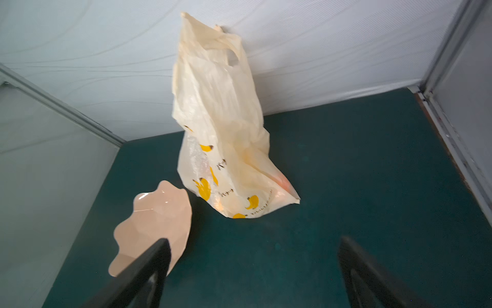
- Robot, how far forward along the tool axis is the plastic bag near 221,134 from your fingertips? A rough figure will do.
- 17 cm
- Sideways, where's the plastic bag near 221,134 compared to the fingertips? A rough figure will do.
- left: 4 cm
